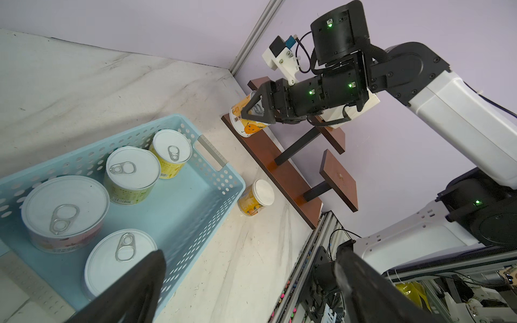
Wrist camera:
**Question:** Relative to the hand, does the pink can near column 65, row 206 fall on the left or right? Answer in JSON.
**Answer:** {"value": "left"}

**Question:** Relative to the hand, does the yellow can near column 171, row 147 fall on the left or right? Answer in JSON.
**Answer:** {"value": "left"}

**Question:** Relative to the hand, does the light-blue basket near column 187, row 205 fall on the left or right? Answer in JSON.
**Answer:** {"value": "left"}

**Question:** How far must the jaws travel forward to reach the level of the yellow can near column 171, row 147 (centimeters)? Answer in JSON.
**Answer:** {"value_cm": 26.6}

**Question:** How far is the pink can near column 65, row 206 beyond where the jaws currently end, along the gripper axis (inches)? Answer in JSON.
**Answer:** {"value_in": 4.3}

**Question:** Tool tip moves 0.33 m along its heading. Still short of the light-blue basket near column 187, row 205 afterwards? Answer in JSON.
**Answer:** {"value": false}

